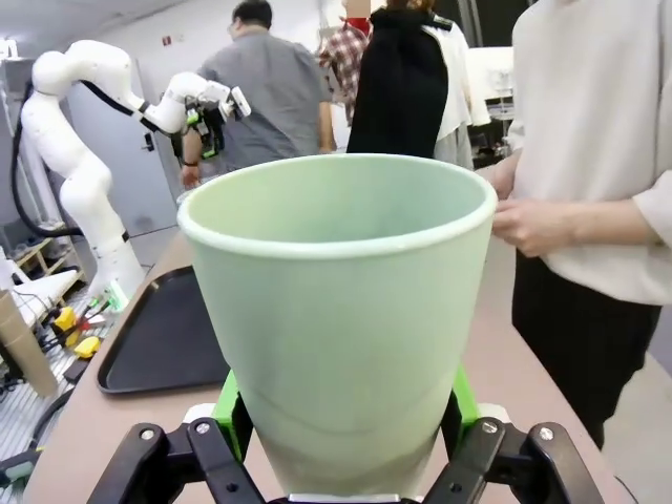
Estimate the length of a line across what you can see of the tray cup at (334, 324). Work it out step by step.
Real size ≈ 6.1 cm
Opposite edges: (213, 324), (469, 324)
Size in the image = 469 - 213 = 256 px
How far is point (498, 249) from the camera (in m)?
2.342
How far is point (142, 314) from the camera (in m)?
0.590
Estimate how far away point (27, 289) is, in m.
1.070
